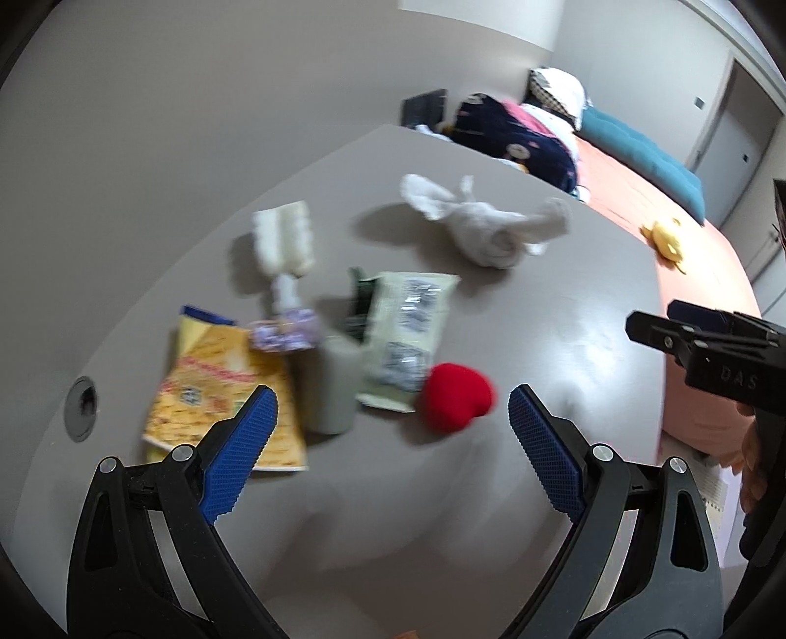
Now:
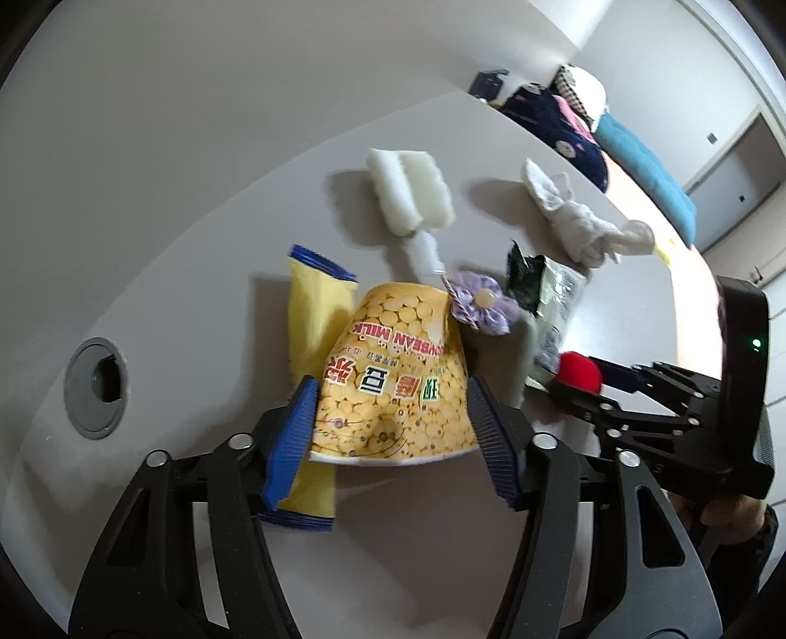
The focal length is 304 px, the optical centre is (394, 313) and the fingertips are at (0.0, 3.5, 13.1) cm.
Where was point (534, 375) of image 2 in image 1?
[386, 394]
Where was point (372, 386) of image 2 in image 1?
[188, 400]
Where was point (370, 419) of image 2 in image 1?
[188, 423]
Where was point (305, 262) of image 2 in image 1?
[192, 316]
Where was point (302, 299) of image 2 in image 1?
[179, 342]
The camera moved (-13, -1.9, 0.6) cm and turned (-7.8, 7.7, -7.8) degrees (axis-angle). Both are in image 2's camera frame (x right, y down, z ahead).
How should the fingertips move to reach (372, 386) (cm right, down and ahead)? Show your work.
Match in image 1: (188, 400)
Lens distortion: too large to triangulate
Estimated depth ≈ 12.7 cm
Right of the camera = (x - centre x) · depth / focal length = (372 - 394) · 12.7 / 304 = -0.9 cm
Down from the camera = (y - centre y) · depth / focal length = (386 - 313) · 12.7 / 304 = 3.0 cm
From the fingertips = (right, down, depth) - fingertips = (-0.9, 3.0, 12.7) - (0.0, 3.5, 13.1) = (-0.9, -0.5, -0.4) cm
Between the fingers? yes
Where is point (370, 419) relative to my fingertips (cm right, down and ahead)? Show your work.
Match in image 1: (188, 423)
Lens distortion: too large to triangulate
Estimated depth ≈ 12.3 cm
Right of the camera = (x - centre x) · depth / focal length = (370 - 394) · 12.3 / 304 = -1.0 cm
Down from the camera = (y - centre y) · depth / focal length = (419 - 313) · 12.3 / 304 = 4.3 cm
From the fingertips = (right, down, depth) - fingertips = (-1.0, 4.3, 12.3) - (0.0, 3.5, 13.1) = (-1.0, 0.8, -0.8) cm
Between the fingers? yes
